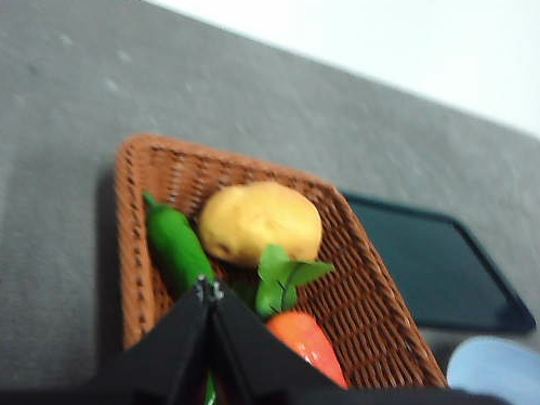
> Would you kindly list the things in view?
A basket, a yellow potato-like item, a long green vegetable, a carrot-like item with a green top, a dark flat rectangular object, a pale blue rounded item and a black gripper.
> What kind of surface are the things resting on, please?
A grey, fabric-like surface.
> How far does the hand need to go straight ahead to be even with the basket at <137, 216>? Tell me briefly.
0.154 m.
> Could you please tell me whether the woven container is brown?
Yes, it is brown.
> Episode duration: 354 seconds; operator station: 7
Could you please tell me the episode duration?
The episode duration is 354 seconds.
